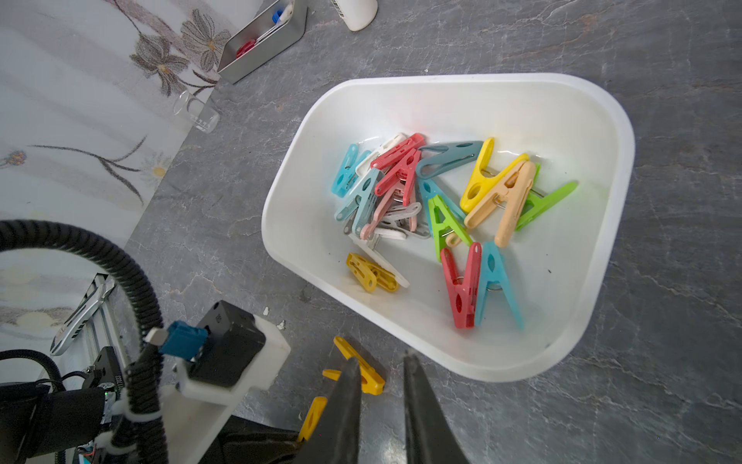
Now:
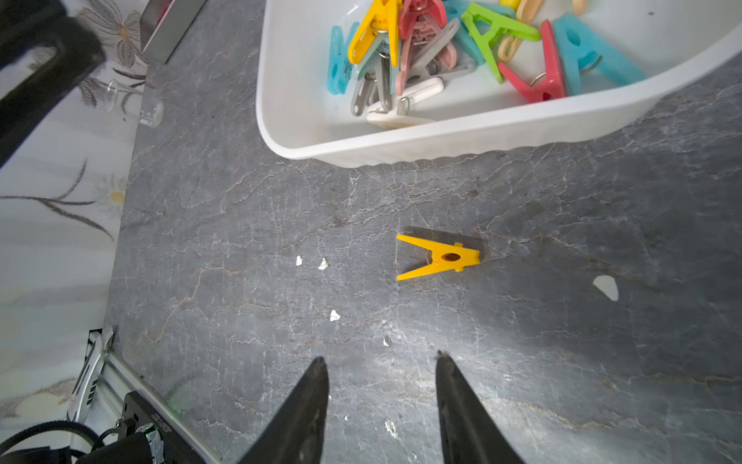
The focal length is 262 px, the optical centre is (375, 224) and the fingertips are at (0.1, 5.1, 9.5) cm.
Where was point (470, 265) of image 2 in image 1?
[371, 394]
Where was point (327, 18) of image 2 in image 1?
[351, 135]
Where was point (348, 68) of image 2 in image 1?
[351, 181]
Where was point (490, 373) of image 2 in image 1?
out of view
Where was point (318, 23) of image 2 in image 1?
[343, 135]
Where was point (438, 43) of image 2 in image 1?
[404, 213]
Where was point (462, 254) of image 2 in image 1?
[369, 381]
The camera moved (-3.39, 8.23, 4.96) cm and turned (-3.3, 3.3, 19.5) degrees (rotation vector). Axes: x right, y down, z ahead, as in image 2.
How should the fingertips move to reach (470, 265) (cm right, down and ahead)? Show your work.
Match in image 1: (371, 394)
Lens distortion: small, but non-square pixels can throw off triangulation
Estimated depth ≈ 16.7 cm
Right of the camera ≈ 6.0 cm
Down from the camera ≈ 2.4 cm
From the fingertips = (right, down, depth) - fingertips = (6.0, 2.4, 16.7) - (0.1, 5.1, 9.5) = (5.9, -2.7, 7.2) cm
Between the fingers? no
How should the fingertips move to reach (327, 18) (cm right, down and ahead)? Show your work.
Match in image 1: (351, 135)
Lens distortion: small
With the camera's turn undone = (351, 135) rotated by (3.3, -3.3, -19.5) degrees = (303, 133)
Shift in y = 133 - 18 = 115 px
Pixels from centre = 133 - 224 = -91 px
Depth = (focal length · move down - pixels from centre · move ahead) / shift = (262 · 8.23 - (-91) · 4.96) / 115 = (2156.26 - (-451.36)) / 115 = 2607.62 / 115 = 22.7 cm
Right of the camera ≈ -4.2 cm
Down from the camera ≈ -16.7 cm
From the fingertips = (right, down, depth) - fingertips = (-4.2, -16.7, 22.7) - (0.1, 5.1, 9.5) = (-4.3, -21.8, 13.2) cm
Between the fingers? no
